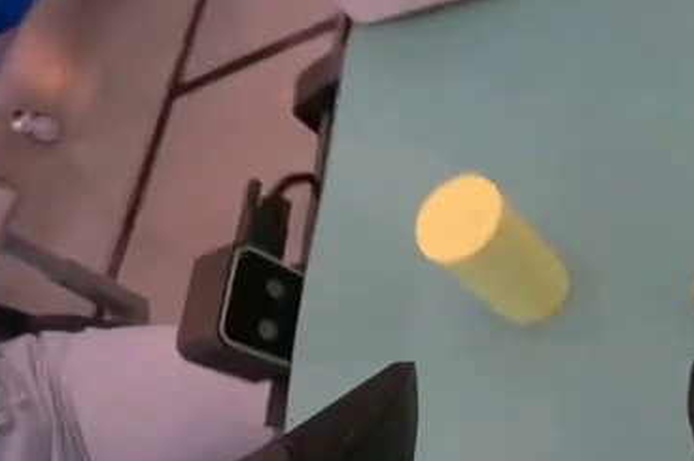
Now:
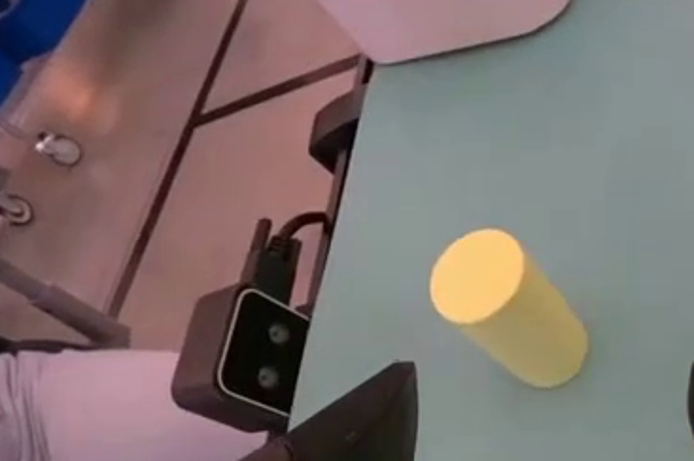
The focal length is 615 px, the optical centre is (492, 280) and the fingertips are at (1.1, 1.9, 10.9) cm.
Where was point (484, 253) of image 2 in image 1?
[464, 198]
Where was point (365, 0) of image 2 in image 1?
out of view
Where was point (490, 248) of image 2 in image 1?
[469, 193]
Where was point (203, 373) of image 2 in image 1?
[206, 327]
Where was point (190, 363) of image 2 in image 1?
[192, 319]
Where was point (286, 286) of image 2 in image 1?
[279, 244]
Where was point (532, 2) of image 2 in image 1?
out of view
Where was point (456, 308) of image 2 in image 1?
[440, 250]
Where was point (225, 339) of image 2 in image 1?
[225, 295]
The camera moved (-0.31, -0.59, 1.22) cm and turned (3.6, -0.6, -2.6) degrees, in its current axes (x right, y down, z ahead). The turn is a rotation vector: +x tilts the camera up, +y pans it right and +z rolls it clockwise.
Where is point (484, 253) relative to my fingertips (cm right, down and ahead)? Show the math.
Same point in image 1: (464, 198)
Lens distortion: small
Without the rotation = (464, 198) rotated by (-3.6, 0.6, 2.6) degrees = (473, 236)
Parallax in y = 236 - 253 = -17 px
Pixels from centre = 236 - 280 = -44 px
Depth = (focal length * move down - pixels from centre * move ahead) / parallax = (615 * (-0.59) - (-44) * 1.22) / (-17) = (-362.85 - (-53.68)) / (-17) = -309.17 / (-17) = 18.2 cm
Right of the camera = (x - centre x) * depth / focal length = (484 - 492) * 18.2 / 615 = -0.2 cm
Down from the camera = (y - centre y) * depth / focal length = (253 - 280) * 18.2 / 615 = -0.8 cm
From the fingertips = (right, down, depth) - fingertips = (-0.2, -0.8, 18.2) - (1.1, 1.9, 10.9) = (-1.3, -2.7, 7.3) cm
Between the fingers? no
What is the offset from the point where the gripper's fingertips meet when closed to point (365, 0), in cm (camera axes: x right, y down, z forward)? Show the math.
Same point in image 1: out of view, so can't triangulate
Depth ~ 30.3 cm
Right of the camera = (x - centre x) * depth / focal length = (365 - 492) * 30.3 / 615 = -6.3 cm
Down from the camera = (y - centre y) * depth / focal length = (0 - 280) * 30.3 / 615 = -13.8 cm
From the fingertips = (right, down, depth) - fingertips = (-6.3, -13.8, 30.3) - (1.1, 1.9, 10.9) = (-7.4, -15.7, 19.4) cm
Between the fingers? no
